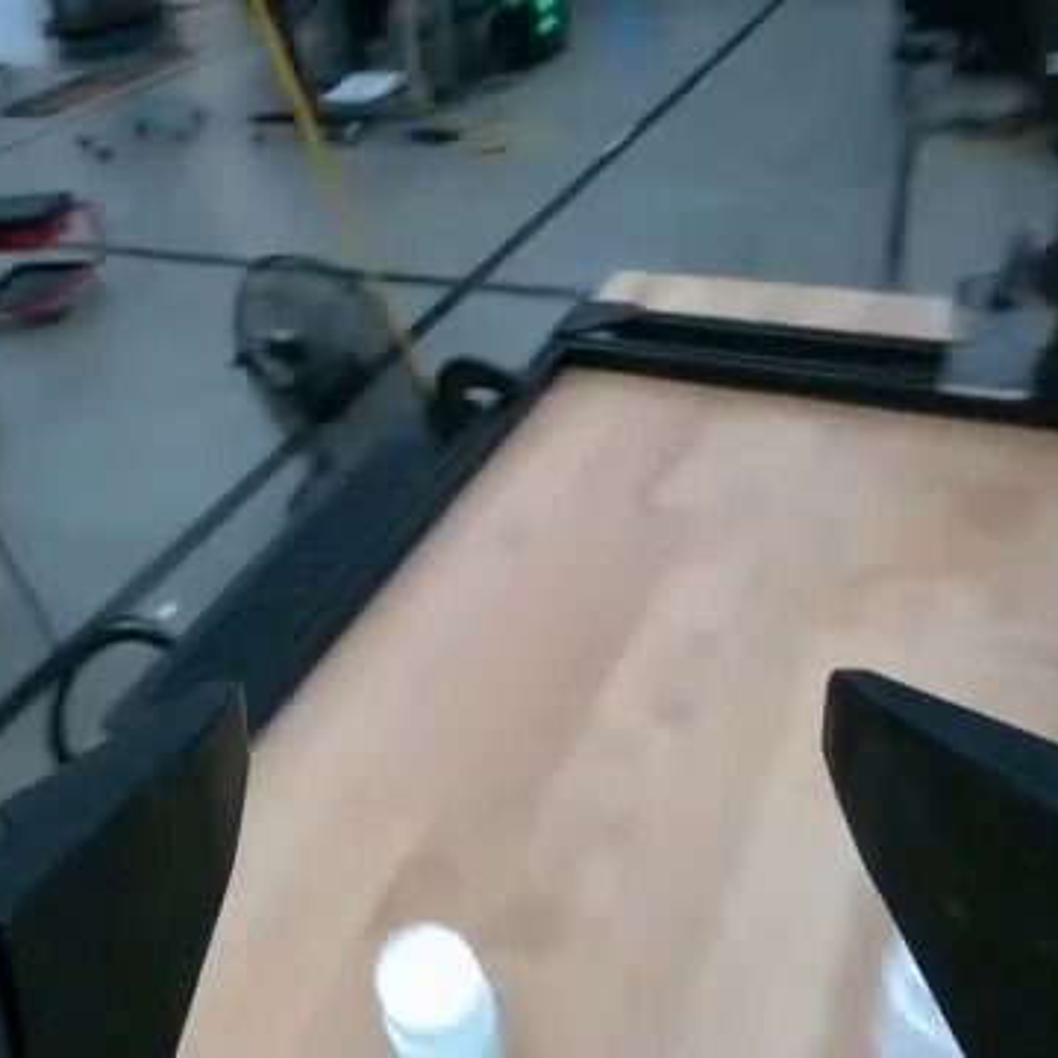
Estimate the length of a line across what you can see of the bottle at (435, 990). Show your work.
Real span ≈ 3.8 cm
Edge pixels: (377, 990), (489, 990)
Span in pixels = 489 − 377 = 112 px
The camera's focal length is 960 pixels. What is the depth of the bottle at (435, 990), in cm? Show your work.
Depth = focal length × real span / span in pixels = 960 × 3.8 / 112 = 32.6 cm
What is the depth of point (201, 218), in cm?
378.1
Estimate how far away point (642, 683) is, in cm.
51.0
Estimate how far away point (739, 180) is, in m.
3.31
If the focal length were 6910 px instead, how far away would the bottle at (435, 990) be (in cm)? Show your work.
Depth = focal length × real span / span in pixels = 6910 × 3.8 / 112 = 234.4 cm
